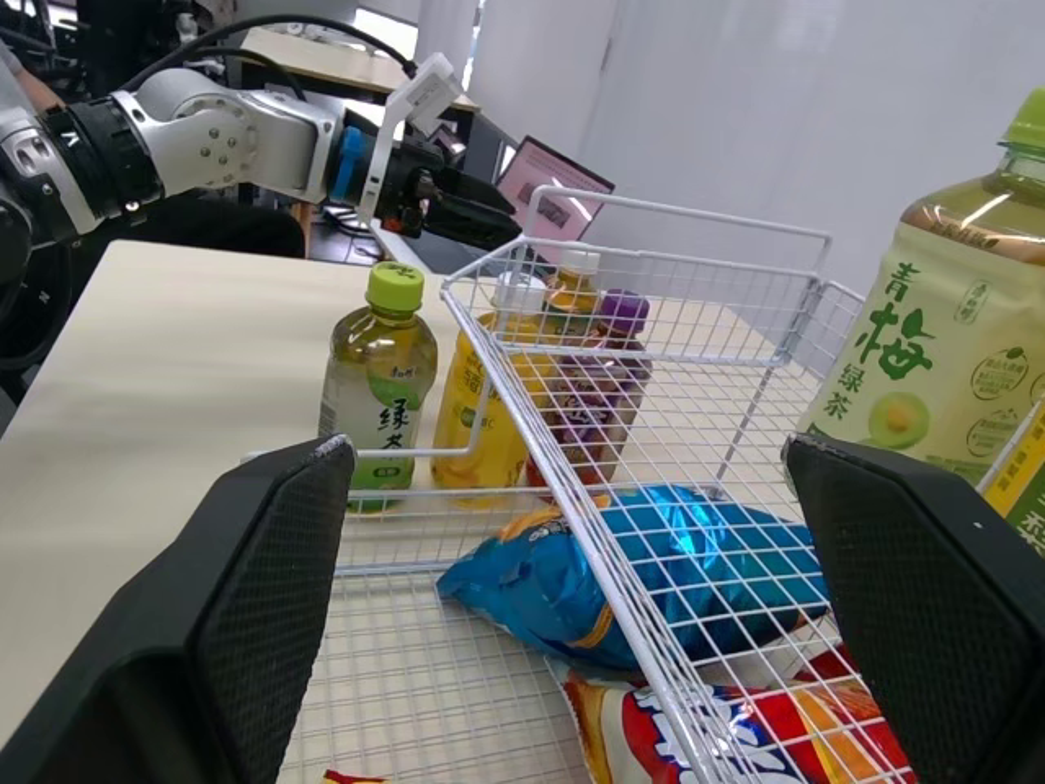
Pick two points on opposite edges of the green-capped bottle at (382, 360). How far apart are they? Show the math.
Physical span: about 13.1 cm
Edges: (362, 488), (398, 263)
Apparent span = sqrt((398 - 362)^2 + (488 - 263)^2) = 228 px
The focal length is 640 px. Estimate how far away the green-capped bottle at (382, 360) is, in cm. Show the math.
Distance from the camera = focal length * physical span / apparent span = 640 * 13.1 / 228 = 36.8 cm
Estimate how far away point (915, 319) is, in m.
0.205
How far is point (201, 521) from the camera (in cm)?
6.8
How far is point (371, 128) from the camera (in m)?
0.411
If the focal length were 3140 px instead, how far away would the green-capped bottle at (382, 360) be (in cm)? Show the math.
Distance from the camera = focal length * physical span / apparent span = 3140 * 13.1 / 228 = 180.4 cm
